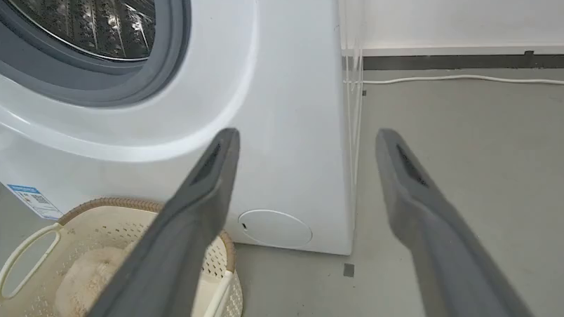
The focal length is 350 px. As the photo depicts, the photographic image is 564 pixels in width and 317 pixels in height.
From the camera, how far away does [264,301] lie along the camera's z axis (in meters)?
0.558

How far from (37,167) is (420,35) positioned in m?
0.811

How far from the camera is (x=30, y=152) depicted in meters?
0.511

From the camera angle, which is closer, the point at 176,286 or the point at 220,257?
the point at 176,286

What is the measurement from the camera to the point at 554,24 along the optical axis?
69.2cm

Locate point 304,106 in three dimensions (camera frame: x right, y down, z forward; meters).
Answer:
(0.021, -0.050, 0.329)

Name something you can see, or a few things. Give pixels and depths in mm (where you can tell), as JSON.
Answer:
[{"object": "washing machine", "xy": [286, 79], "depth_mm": 309}, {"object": "cord", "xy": [518, 81]}, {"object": "beige plush laundry", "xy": [83, 290], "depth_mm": 471}]

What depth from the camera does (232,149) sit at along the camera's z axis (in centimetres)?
10.0

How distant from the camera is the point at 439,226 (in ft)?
0.250

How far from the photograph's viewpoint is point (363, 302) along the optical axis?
53.2 cm

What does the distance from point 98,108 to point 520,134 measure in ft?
2.472

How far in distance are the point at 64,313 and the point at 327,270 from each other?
1.217 feet

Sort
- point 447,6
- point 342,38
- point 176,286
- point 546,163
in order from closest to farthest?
point 176,286 < point 342,38 < point 546,163 < point 447,6

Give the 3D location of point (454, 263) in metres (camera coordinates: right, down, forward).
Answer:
(0.034, 0.021, 0.069)

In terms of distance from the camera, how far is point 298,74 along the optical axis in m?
0.302

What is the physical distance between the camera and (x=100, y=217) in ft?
1.819

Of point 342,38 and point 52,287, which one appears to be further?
point 52,287

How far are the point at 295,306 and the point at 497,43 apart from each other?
0.719 metres
